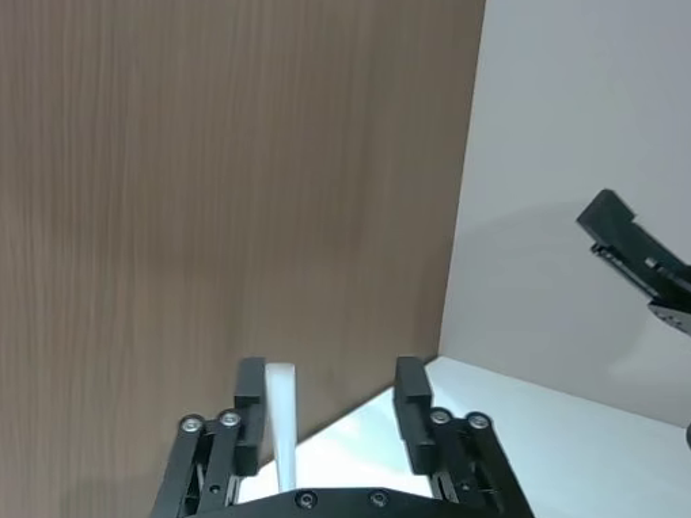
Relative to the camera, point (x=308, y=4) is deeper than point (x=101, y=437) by 9.0 cm.
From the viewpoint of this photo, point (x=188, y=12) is 32.7 cm away.
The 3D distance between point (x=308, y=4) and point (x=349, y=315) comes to 31.0 cm.
